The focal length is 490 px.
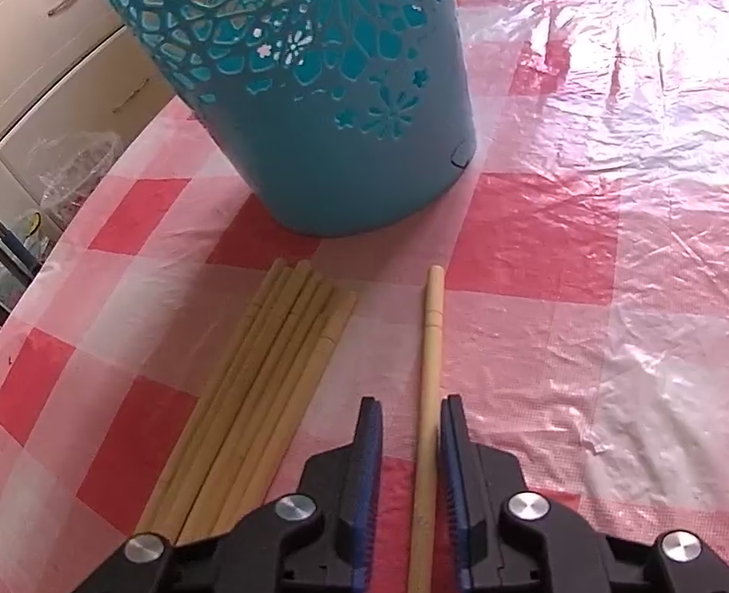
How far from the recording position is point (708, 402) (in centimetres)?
10.3

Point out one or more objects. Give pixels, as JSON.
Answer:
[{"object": "single chopstick", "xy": [426, 398]}]

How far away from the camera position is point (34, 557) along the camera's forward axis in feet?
0.476

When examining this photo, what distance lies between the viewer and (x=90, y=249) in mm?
261

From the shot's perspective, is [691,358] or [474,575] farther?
[691,358]

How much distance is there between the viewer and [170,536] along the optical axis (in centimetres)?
13.4

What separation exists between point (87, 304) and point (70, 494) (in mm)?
105

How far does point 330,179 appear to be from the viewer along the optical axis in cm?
16.7

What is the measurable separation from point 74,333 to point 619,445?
23.9 centimetres

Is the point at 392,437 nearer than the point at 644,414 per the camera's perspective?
No

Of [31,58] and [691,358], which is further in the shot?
[31,58]

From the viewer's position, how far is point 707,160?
0.486 ft

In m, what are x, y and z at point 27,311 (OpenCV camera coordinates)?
(-0.205, 0.009, 0.248)

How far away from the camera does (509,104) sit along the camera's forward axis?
8.13 inches

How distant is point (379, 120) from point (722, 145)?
0.443ft

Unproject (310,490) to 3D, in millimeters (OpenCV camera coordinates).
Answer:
(-11, 37, 89)

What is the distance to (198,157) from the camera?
278 millimetres

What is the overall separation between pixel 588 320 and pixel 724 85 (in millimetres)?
149
